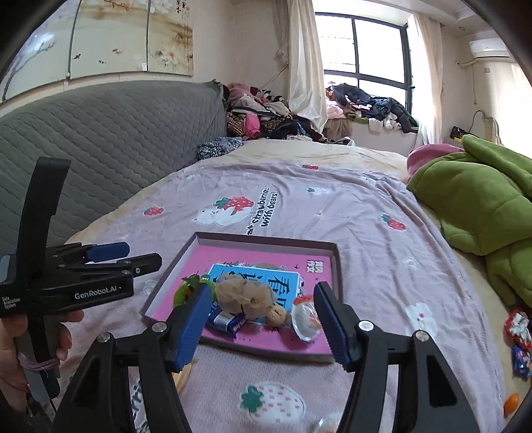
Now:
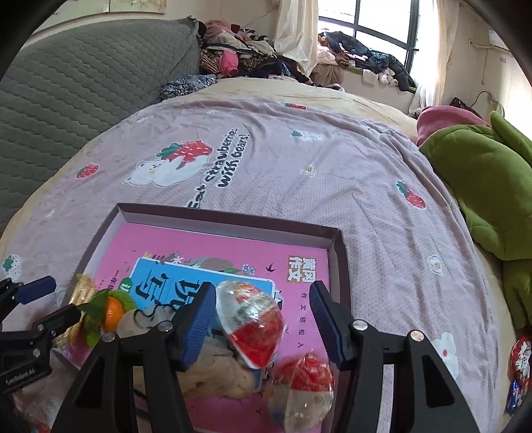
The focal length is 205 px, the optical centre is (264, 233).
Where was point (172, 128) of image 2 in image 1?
[220, 186]
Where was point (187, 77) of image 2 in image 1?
[218, 139]
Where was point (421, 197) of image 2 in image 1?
[403, 223]
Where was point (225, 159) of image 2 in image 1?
[264, 209]
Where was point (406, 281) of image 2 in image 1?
[385, 273]
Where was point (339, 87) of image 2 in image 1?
[349, 140]
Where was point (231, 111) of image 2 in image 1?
[262, 174]
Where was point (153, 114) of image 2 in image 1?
[198, 172]
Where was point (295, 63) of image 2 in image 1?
[309, 122]
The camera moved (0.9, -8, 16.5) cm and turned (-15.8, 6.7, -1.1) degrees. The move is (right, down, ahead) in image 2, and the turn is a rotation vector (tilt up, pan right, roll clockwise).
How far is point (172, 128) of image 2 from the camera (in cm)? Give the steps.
Same point in image 1: (220, 186)
Lens distortion: too large to triangulate
Depth ≈ 44.3 cm
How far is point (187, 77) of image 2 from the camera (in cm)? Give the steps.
Same point in image 1: (218, 139)
Lens distortion: too large to triangulate
Depth ≈ 93.7 cm
